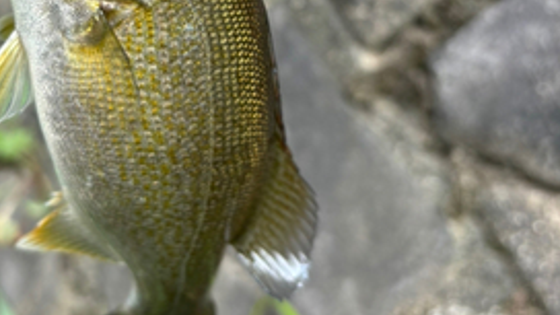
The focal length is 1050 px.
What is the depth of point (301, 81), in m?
0.503
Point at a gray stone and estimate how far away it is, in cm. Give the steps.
Pixel: (359, 200)
Edge pixels: (281, 11), (392, 307)
Size in pixels = √((392 - 281)² + (307 - 11)²) = 316 px
Physical size ≈ 15.0 cm
Depth = focal length × physical size / size in pixels = 1050 × 15.0 / 316 = 49.8 cm
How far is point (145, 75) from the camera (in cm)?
34.9
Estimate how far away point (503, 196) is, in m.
0.465
